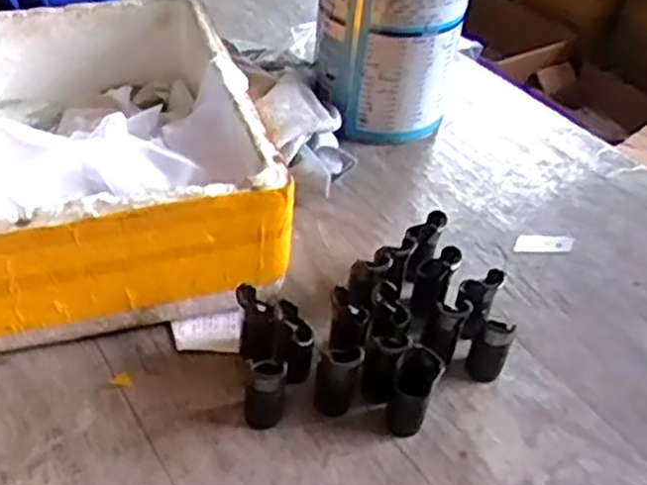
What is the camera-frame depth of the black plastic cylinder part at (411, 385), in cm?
42.5
